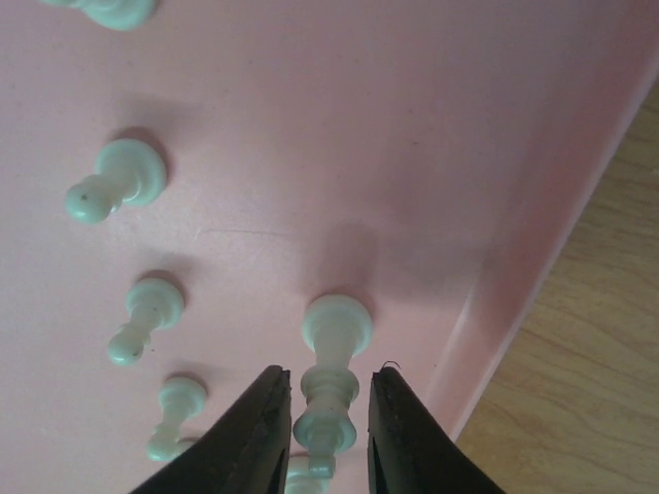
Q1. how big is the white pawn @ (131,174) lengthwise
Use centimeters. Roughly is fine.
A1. About 2cm

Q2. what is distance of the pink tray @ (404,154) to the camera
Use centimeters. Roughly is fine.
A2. About 9cm

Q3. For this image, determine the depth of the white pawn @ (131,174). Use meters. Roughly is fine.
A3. About 0.09m

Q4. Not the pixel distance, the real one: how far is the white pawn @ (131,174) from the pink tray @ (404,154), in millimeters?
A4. About 61mm

